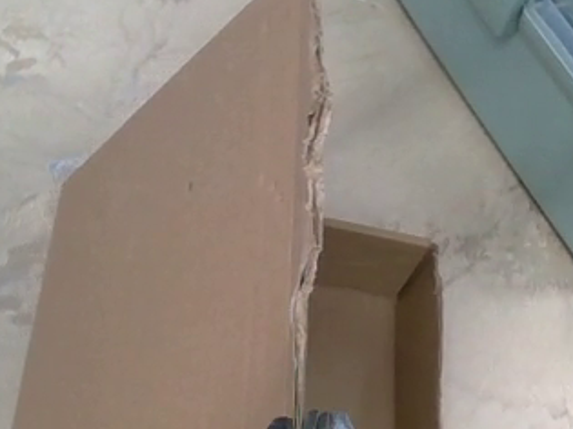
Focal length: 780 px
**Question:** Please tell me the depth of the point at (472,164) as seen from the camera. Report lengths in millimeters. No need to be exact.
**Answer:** The camera is 531 mm from the point at (472,164).

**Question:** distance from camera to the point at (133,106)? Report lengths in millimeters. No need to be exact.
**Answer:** Roughly 503 mm from the viewpoint.

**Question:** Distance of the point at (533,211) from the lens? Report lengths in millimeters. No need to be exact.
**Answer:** I'd say 519 mm.

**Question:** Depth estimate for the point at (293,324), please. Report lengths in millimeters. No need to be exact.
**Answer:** It's about 157 mm away.

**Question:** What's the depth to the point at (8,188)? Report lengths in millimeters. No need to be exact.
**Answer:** That's 456 mm.

